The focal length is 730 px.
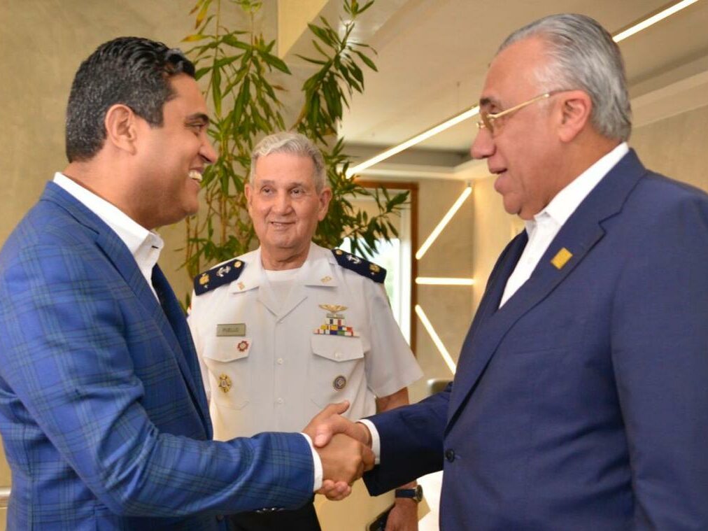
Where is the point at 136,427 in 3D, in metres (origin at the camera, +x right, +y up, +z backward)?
(-0.34, -0.26, -1.16)

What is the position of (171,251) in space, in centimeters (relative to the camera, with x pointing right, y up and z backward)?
(-98, 8, -394)

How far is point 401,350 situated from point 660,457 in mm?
1441

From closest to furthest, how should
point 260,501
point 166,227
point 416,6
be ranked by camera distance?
point 260,501 < point 166,227 < point 416,6

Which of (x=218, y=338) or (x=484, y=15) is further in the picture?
(x=484, y=15)

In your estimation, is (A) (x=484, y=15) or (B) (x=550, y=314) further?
(A) (x=484, y=15)

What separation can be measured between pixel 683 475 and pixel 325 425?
0.77m

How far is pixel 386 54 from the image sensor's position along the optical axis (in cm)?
682

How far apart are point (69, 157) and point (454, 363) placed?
466 inches

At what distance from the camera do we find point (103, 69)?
1355 mm

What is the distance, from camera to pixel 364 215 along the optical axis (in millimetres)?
3991

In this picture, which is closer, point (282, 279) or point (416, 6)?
point (282, 279)

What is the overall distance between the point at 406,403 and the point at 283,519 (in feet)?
1.94

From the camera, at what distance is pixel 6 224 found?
3801 millimetres

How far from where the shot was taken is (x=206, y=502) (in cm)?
122

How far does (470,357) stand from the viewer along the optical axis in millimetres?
1344

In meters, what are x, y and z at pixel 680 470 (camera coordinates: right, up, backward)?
(0.45, -0.28, -1.01)

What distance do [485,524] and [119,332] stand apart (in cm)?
69

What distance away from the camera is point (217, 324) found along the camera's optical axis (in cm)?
238

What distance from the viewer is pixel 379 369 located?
241 centimetres

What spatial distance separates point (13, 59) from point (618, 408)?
144 inches

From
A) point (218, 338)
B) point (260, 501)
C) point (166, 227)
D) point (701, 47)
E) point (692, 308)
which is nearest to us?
point (692, 308)

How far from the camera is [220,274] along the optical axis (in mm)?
2477
